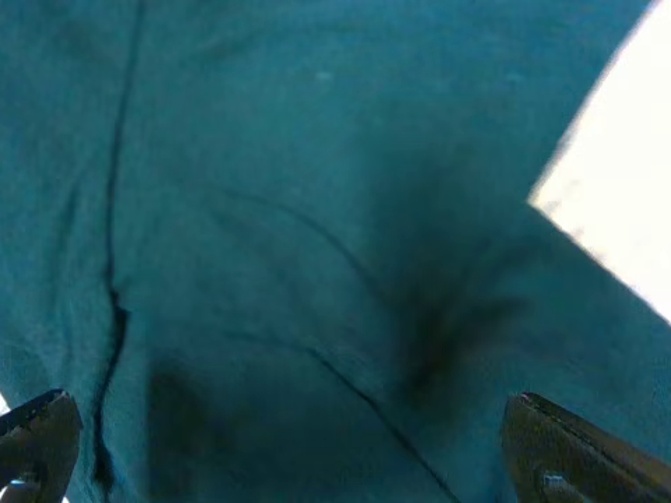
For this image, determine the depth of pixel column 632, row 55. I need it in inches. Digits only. 5.6
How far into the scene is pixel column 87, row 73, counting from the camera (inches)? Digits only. 5.7
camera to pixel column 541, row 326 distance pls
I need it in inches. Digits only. 5.5
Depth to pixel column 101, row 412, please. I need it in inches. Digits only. 5.5
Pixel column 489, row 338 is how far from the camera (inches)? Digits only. 5.5
